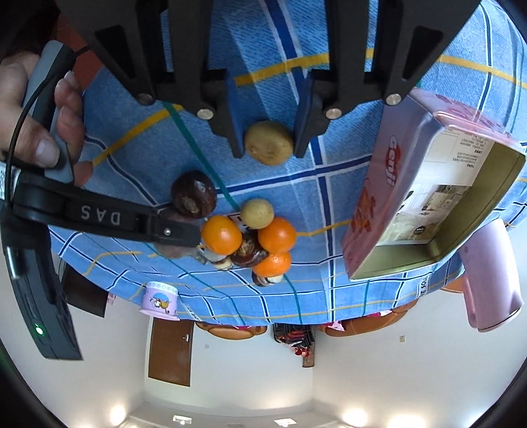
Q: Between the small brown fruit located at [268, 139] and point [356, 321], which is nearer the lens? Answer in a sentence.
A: Looking at point [356, 321] and the small brown fruit located at [268, 139], what sits nearer the lens is the small brown fruit located at [268, 139].
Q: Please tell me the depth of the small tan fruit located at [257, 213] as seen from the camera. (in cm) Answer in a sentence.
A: From where the picture was taken, the small tan fruit located at [257, 213] is about 15.9 centimeters away.
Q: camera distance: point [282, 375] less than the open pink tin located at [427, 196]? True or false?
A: False
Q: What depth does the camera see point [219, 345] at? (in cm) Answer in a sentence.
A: From where the picture was taken, point [219, 345] is about 323.1 centimeters away.
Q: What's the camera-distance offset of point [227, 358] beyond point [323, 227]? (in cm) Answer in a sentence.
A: In this image, point [227, 358] is behind point [323, 227] by roughly 290.5 centimeters.
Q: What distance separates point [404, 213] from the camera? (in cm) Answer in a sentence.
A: Point [404, 213] is at a depth of 18.4 centimeters.
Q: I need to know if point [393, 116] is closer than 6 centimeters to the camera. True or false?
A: False
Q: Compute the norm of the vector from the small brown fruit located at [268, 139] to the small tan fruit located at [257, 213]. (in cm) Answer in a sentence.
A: Measured in 3D, the distance from the small brown fruit located at [268, 139] to the small tan fruit located at [257, 213] is 7.1 centimeters.
